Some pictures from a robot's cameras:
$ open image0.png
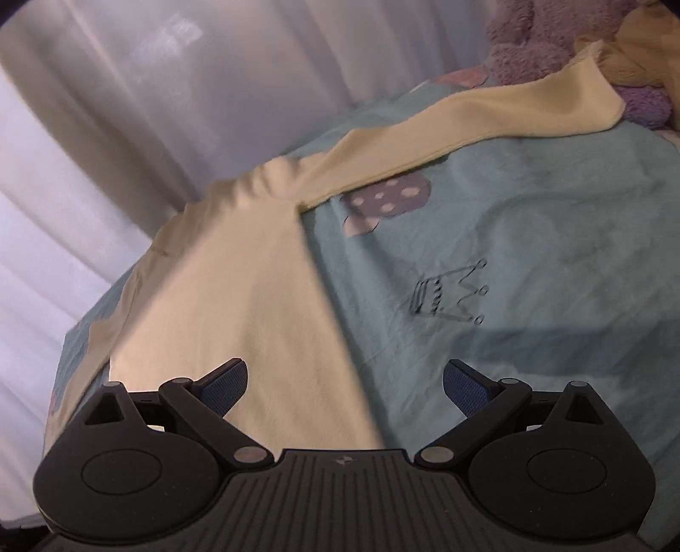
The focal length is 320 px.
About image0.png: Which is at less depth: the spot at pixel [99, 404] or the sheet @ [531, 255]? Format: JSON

{"estimate": "spot at pixel [99, 404]"}

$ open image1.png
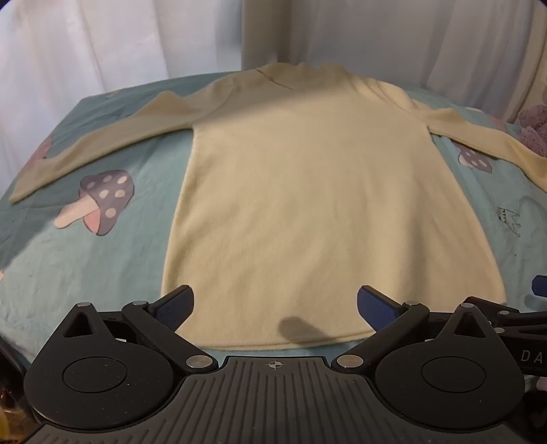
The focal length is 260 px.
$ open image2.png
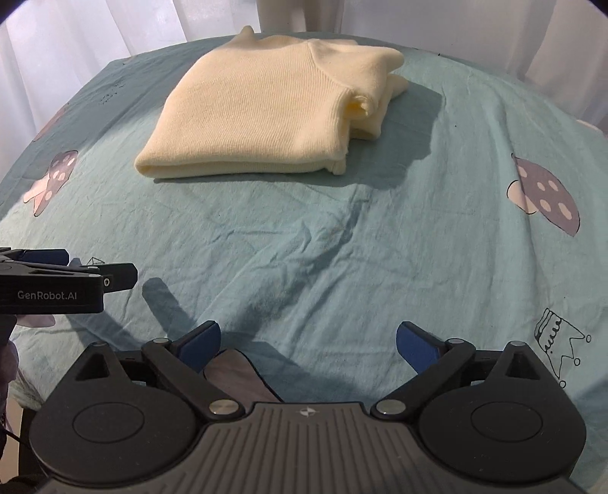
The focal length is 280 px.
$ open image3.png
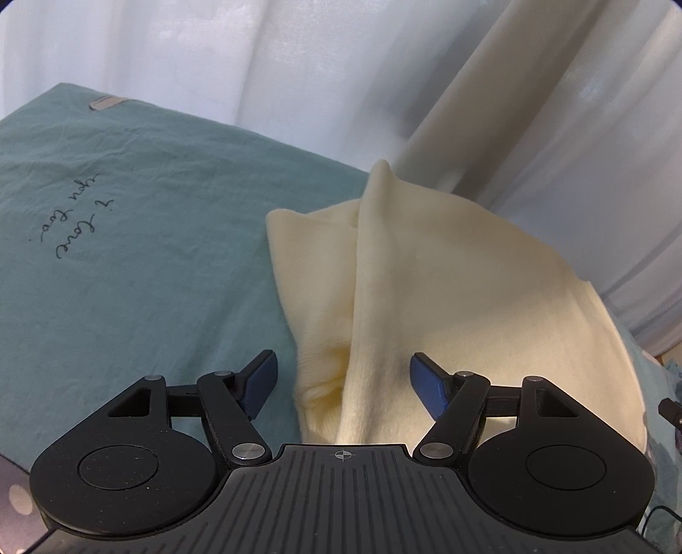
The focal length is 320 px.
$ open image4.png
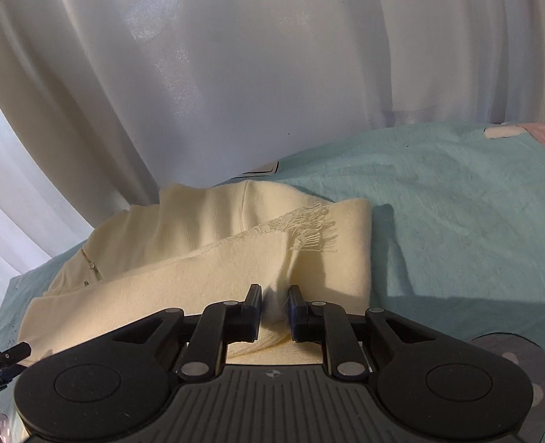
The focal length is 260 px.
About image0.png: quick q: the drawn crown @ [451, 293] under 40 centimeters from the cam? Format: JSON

{"estimate": true}

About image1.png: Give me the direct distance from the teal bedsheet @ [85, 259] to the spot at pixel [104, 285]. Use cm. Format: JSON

{"estimate_cm": 5.4}

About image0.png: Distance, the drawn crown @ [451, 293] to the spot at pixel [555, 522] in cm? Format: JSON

{"estimate_cm": 18.9}

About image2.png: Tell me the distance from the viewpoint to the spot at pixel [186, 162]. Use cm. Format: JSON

{"estimate_cm": 21.6}

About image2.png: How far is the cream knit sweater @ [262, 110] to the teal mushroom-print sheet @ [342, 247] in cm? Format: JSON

{"estimate_cm": 13.6}

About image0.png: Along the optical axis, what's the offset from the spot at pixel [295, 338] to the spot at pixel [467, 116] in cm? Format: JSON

{"estimate_cm": 5.6}

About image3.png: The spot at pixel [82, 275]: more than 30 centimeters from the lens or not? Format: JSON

{"estimate": false}

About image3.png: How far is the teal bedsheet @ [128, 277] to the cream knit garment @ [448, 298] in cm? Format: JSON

{"estimate_cm": 20.4}

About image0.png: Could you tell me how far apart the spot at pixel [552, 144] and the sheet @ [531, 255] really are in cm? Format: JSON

{"estimate_cm": 15.6}

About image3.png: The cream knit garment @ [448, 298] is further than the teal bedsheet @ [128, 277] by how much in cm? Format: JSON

{"estimate_cm": 5.0}

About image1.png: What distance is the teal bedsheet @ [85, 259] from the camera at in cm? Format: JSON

{"estimate_cm": 24.1}

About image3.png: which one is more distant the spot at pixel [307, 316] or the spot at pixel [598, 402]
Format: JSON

{"estimate": "spot at pixel [598, 402]"}

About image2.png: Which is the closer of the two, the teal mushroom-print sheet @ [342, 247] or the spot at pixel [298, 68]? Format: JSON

{"estimate": "teal mushroom-print sheet @ [342, 247]"}

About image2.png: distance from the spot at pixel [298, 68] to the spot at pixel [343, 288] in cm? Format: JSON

{"estimate_cm": 20.8}

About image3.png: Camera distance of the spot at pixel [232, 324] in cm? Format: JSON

{"estimate_cm": 16.8}

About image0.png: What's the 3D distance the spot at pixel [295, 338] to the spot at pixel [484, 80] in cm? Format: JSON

{"estimate_cm": 44.9}

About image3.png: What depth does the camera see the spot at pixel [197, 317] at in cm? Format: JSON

{"estimate_cm": 16.2}

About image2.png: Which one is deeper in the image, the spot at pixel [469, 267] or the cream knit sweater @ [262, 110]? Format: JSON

{"estimate": "cream knit sweater @ [262, 110]"}

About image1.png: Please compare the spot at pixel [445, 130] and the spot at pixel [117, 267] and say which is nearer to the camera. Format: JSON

{"estimate": "spot at pixel [117, 267]"}

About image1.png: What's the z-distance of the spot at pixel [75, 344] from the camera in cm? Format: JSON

{"estimate_cm": 5.5}

